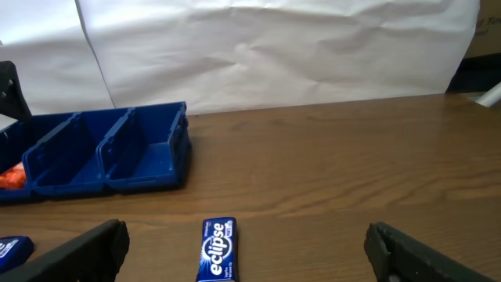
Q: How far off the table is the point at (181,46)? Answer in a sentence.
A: It's 160 millimeters up.
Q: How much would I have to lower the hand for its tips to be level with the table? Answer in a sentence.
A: The tips are 171 millimeters up.
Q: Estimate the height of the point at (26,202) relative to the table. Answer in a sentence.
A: It's 0 millimeters up.
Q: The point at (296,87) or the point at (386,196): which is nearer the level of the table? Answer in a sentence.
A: It's the point at (386,196).
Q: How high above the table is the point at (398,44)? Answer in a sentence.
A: It's 127 millimeters up.
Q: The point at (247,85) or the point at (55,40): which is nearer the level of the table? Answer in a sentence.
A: It's the point at (247,85).
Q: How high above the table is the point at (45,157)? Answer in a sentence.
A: It's 61 millimeters up.
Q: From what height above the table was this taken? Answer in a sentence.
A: The camera is at 248 millimeters.
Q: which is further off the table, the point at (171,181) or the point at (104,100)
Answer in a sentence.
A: The point at (104,100) is higher.
